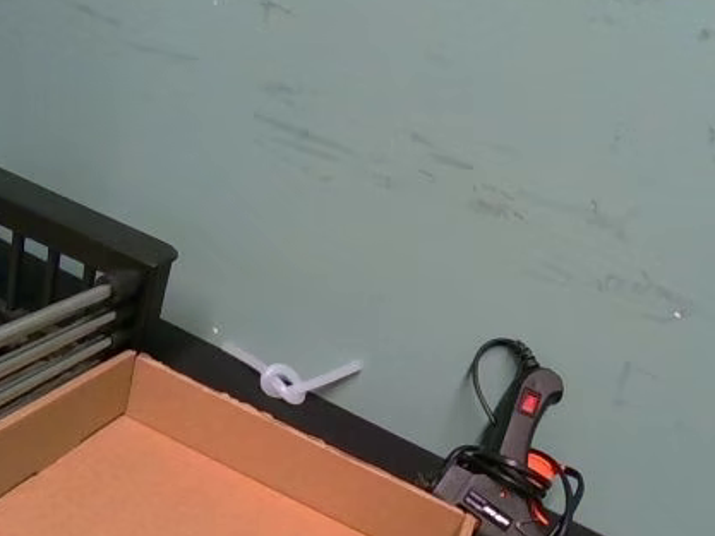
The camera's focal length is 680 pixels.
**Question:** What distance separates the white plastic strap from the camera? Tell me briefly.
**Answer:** 43.6 centimetres from the camera.

